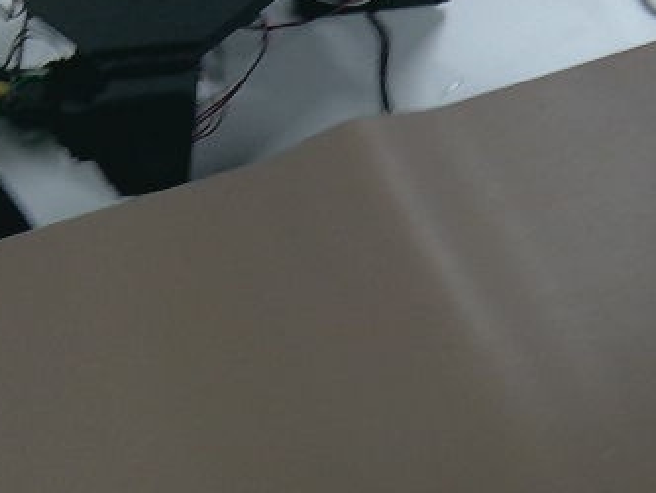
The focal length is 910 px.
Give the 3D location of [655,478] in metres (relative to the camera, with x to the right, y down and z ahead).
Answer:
(0.141, 0.099, 0.383)

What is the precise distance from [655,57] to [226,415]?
11.83 inches

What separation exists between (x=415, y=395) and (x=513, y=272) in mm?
80

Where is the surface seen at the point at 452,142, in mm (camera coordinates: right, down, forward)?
(66, -55, 487)

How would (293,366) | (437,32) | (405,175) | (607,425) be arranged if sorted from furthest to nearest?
(437,32), (405,175), (293,366), (607,425)

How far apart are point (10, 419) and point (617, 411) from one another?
0.281m

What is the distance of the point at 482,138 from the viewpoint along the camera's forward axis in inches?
19.17

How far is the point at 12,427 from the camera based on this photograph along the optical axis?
0.428 meters

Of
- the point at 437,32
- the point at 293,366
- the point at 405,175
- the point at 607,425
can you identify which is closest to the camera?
the point at 607,425

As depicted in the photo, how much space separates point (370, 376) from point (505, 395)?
6.3 cm

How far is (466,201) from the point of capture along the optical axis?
0.467 metres

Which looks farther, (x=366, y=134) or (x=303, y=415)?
(x=366, y=134)

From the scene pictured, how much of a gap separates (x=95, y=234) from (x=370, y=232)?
5.65 inches

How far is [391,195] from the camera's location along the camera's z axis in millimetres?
473

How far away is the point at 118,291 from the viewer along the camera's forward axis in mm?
462

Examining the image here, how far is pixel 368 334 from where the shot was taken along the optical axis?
433mm

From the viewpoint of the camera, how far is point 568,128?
485 mm

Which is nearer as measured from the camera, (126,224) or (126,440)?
(126,440)

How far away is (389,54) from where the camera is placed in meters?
1.178

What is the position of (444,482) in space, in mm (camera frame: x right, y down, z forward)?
(51, 103, 392)

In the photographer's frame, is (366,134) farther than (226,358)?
Yes

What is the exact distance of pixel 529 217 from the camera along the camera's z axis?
18.07 inches

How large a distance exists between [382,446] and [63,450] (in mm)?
147
